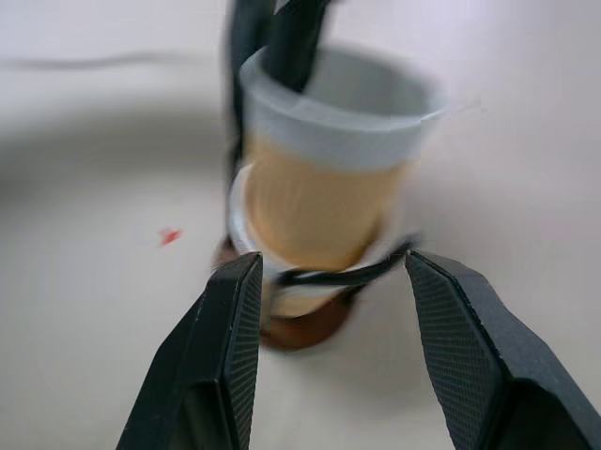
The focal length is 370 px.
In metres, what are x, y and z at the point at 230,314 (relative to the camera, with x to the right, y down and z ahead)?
(-0.012, 0.017, 0.070)

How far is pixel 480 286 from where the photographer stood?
0.076 m

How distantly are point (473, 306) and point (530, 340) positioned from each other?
0.41 inches

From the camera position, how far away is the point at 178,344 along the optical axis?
0.066 meters

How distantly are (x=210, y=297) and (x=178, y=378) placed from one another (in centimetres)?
1.7

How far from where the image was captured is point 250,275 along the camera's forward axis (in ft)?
0.272

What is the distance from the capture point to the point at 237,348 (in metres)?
0.066

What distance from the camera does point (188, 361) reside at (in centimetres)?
6.3

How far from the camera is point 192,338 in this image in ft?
0.217

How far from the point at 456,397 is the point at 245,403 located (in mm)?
42

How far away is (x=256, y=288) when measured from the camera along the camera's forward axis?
0.290 ft

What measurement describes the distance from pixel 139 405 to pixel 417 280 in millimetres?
71

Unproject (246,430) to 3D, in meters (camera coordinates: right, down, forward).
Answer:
(-0.010, 0.041, 0.073)

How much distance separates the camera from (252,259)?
9.4cm

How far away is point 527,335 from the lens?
0.065 metres

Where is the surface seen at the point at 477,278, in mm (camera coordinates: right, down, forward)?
(39, 11, 79)
